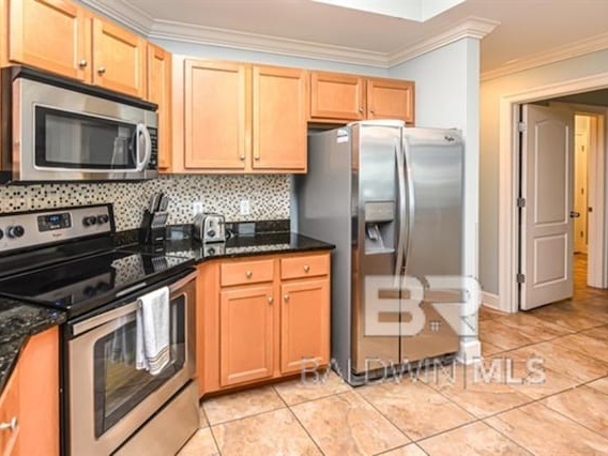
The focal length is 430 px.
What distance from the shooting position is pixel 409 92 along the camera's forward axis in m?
3.27

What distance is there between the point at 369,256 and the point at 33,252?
5.88 ft

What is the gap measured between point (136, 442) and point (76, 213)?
119 cm

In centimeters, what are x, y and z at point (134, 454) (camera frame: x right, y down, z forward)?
(-69, 93, 174)

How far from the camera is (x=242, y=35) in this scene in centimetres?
300

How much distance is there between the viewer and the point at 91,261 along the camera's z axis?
6.93ft

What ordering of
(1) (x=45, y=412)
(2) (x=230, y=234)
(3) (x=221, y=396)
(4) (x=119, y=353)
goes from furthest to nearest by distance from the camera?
1. (2) (x=230, y=234)
2. (3) (x=221, y=396)
3. (4) (x=119, y=353)
4. (1) (x=45, y=412)

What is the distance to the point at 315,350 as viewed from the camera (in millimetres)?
2746

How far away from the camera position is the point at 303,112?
2.93 metres

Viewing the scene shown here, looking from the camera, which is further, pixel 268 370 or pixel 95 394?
pixel 268 370

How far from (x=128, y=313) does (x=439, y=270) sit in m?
1.98

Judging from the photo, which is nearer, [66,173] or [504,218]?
[66,173]

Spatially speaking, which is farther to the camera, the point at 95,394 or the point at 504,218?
the point at 504,218

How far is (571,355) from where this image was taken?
320 centimetres

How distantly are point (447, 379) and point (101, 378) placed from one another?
2142 mm

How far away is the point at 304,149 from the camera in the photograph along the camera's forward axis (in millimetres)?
2956

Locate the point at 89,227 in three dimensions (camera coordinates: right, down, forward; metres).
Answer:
(-1.17, 0.00, 2.32)

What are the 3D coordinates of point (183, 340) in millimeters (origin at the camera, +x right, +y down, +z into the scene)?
(-603, 565, 2127)

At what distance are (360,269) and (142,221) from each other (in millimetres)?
1449

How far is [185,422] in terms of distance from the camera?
6.91 ft

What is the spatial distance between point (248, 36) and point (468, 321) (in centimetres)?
255

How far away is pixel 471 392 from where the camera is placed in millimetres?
2633

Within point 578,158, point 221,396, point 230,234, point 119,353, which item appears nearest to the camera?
point 119,353
